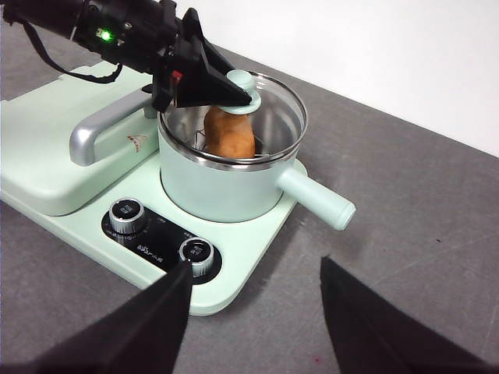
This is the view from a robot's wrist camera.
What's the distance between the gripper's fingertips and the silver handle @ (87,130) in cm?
29.8 centimetres
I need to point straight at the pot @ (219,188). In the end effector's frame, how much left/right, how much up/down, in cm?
3.7 centimetres to the left / 5.9 centimetres down
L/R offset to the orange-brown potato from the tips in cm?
3.0 centimetres to the left
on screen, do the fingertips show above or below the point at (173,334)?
above
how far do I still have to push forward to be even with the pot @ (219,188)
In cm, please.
22.5 centimetres
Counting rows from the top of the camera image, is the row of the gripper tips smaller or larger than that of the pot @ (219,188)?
larger
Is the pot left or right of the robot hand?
left
